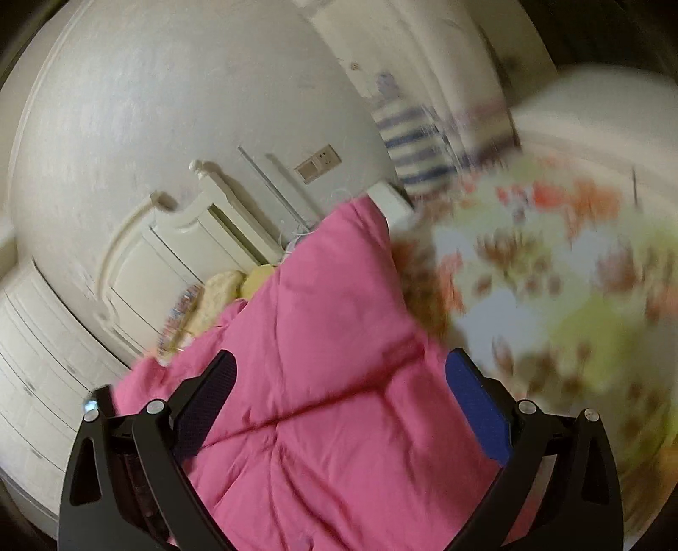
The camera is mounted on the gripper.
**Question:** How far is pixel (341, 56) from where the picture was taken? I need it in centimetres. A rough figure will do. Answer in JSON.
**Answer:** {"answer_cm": 55}

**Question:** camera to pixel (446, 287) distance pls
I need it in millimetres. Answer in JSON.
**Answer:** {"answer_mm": 232}

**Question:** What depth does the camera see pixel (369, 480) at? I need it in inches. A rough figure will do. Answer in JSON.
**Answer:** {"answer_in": 5}

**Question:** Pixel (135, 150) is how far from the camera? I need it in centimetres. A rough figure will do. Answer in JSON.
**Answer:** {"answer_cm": 83}

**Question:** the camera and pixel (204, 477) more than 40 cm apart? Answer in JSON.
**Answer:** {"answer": false}

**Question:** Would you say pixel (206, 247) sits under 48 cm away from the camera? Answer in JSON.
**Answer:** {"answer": false}

